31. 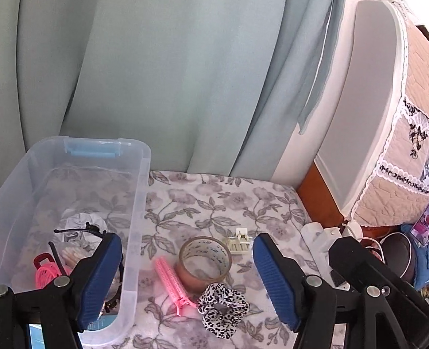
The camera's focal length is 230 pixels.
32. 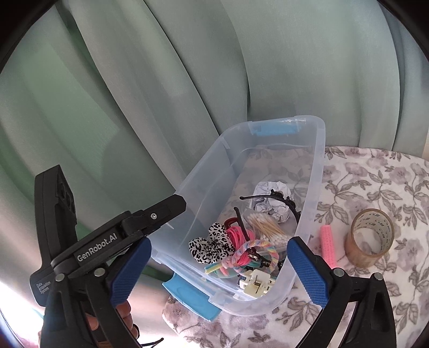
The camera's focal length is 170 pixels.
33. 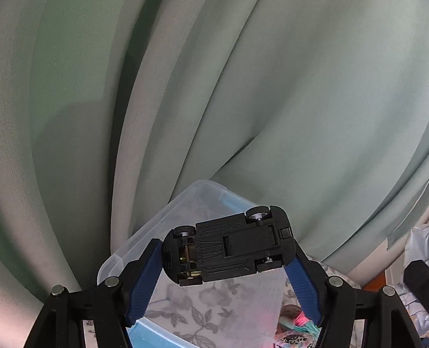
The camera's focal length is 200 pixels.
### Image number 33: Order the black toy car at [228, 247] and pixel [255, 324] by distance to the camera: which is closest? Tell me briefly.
Should be the black toy car at [228, 247].

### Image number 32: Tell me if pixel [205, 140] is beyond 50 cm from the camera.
No

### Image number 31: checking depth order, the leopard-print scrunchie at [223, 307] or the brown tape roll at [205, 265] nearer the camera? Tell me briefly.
That would be the leopard-print scrunchie.

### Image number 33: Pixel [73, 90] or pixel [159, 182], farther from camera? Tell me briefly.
Probably pixel [159, 182].

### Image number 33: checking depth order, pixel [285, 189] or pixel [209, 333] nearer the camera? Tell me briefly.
That would be pixel [209, 333].

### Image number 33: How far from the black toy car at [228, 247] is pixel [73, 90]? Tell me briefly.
approx 26.9 cm

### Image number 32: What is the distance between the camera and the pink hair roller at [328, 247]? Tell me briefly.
About 21.0 cm.

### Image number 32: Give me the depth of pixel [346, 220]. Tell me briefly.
It's 23.7 cm away.

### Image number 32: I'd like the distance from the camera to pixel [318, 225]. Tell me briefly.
Its depth is about 26.6 cm.

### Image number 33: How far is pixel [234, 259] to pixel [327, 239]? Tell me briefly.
Estimated: 47.8 cm.

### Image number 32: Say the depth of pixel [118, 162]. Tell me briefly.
32.3 cm, roughly.

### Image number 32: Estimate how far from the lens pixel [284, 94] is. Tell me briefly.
Close to 29.7 cm.

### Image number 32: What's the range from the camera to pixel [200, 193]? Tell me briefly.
It's 29.3 cm away.

